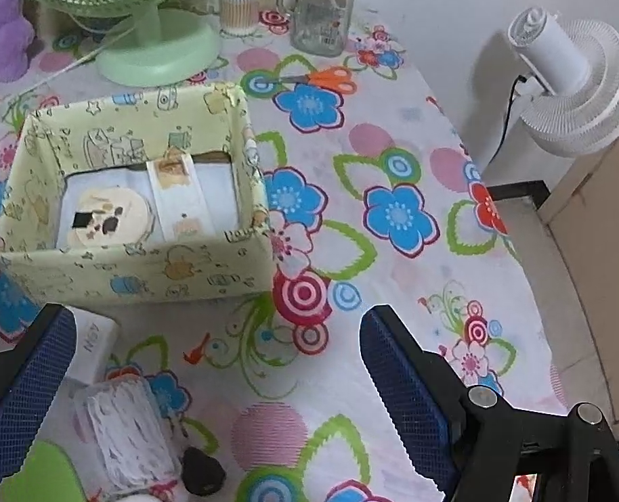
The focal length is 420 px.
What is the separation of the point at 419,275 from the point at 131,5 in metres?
0.394

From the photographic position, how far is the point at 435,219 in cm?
41.1

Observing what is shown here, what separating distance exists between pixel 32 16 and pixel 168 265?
51.0 cm

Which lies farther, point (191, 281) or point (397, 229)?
point (397, 229)

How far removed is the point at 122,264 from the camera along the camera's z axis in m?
0.251

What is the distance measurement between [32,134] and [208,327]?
223mm

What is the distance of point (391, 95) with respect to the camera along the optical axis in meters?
0.497

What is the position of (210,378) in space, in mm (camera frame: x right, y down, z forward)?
(-72, 100, 307)

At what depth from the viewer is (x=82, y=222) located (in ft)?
1.086

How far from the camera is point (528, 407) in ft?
1.080

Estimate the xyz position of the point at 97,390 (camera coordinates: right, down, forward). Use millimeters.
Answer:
(-158, 115, 282)

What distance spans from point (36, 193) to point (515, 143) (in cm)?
122.8

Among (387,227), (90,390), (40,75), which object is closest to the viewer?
(90,390)

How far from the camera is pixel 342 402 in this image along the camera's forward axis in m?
0.314

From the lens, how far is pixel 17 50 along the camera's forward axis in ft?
1.331

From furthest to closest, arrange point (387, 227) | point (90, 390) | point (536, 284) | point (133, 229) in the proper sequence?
point (536, 284) → point (387, 227) → point (133, 229) → point (90, 390)

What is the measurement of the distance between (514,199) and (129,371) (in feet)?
4.839

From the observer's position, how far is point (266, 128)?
0.438 metres

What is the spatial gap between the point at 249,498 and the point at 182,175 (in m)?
0.278

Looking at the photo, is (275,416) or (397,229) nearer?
(275,416)

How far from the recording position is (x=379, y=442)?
30.2cm

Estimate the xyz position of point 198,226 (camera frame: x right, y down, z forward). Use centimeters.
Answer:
(-9.1, -2.0, 33.5)

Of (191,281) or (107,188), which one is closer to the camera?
(191,281)
